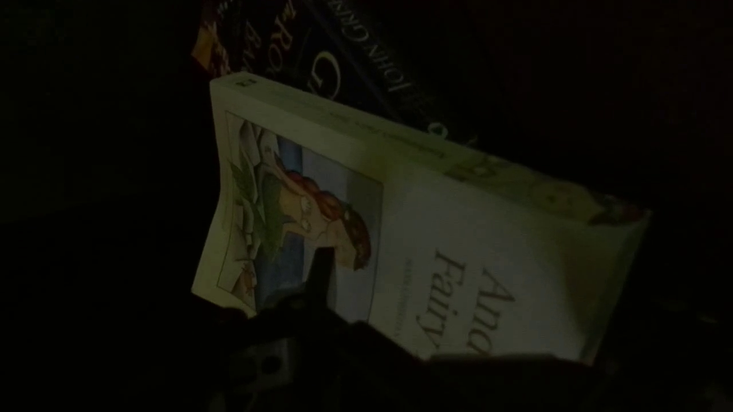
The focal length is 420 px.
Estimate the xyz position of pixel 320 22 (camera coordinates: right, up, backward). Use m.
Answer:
(-0.021, 0.082, -0.185)

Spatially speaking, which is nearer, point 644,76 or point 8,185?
point 644,76

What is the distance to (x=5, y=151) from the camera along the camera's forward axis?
254mm

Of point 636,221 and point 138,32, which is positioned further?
point 138,32

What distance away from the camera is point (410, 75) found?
0.561 feet

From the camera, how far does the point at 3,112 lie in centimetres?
24.9

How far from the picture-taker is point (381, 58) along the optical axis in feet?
0.572

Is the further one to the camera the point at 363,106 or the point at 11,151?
the point at 11,151

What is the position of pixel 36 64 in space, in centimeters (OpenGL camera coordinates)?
(-19.9, 8.6, -25.2)

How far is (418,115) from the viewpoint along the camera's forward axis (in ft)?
0.547

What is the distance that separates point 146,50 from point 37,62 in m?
0.061

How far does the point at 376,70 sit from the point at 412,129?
0.105 feet

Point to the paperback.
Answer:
(458, 229)

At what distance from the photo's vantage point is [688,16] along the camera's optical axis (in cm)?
11.5

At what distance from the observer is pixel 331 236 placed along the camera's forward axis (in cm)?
18.4

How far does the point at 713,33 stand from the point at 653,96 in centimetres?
2.0

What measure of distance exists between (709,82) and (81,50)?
31.8 centimetres

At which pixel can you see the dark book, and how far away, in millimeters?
(366, 63), 175 millimeters

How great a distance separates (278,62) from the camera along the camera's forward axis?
8.53 inches
